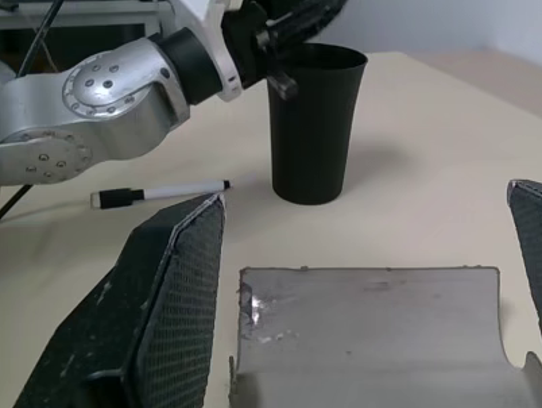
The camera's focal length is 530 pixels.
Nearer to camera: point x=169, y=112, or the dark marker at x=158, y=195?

It looks like point x=169, y=112 is nearer.

